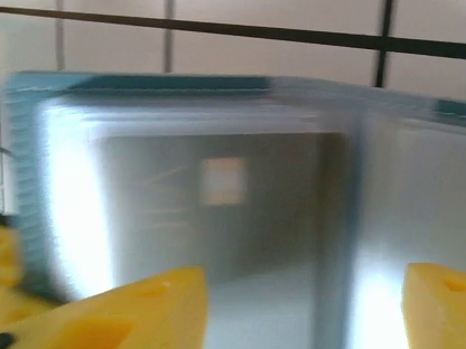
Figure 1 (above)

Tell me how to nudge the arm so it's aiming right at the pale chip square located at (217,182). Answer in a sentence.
You point straight at the pale chip square located at (217,182) after moving 19mm left and 18mm up.

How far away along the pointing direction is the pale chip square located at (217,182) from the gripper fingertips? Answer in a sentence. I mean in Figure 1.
Along the tool axis, the pale chip square located at (217,182) sits beyond the tool tip by 12mm.

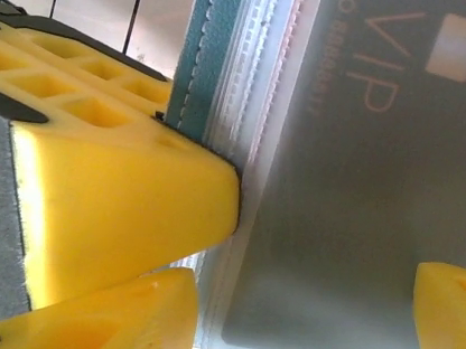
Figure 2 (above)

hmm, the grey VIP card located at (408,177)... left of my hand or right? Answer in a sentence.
To grasp the grey VIP card located at (408,177), the jaws have to slide right.

